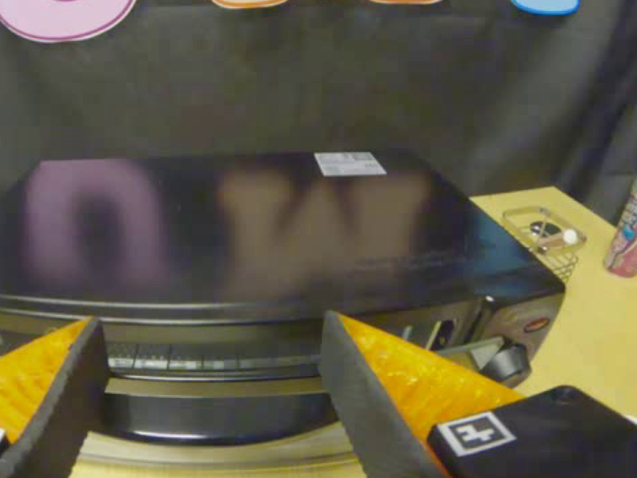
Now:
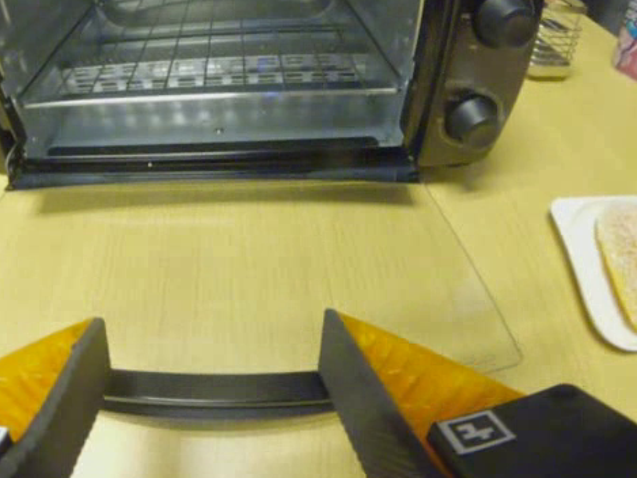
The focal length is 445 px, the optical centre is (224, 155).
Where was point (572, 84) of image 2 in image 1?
[570, 305]
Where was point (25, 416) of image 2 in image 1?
on the gripper
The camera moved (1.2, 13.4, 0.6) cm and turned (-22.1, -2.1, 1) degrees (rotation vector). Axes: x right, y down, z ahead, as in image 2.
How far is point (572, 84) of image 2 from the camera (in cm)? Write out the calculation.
Match in image 1: (570, 305)
Lens distortion: too large to triangulate
Depth: about 38.8 cm
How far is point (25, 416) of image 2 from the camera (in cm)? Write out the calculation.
Match in image 1: it moves with the camera, so can't triangulate
Depth: about 7.9 cm
